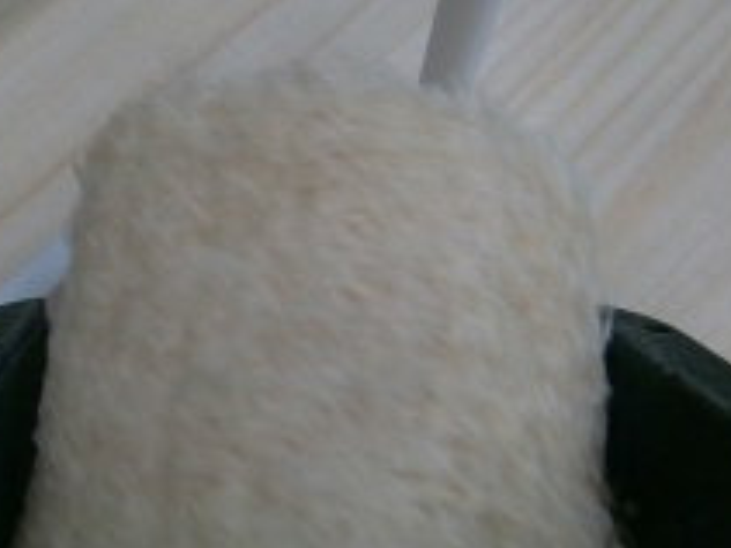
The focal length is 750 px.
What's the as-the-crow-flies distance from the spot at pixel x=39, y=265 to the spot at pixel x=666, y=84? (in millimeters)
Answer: 122 millimeters.
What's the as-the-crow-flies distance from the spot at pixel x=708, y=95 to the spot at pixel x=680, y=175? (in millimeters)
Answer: 19 millimeters.
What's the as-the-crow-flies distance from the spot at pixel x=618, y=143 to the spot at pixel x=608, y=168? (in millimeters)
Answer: 6 millimeters.
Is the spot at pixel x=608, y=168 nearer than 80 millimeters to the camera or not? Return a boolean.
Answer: False
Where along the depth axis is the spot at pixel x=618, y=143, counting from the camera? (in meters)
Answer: 0.149 meters.
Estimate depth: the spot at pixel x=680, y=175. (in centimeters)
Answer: 14.8 centimeters.
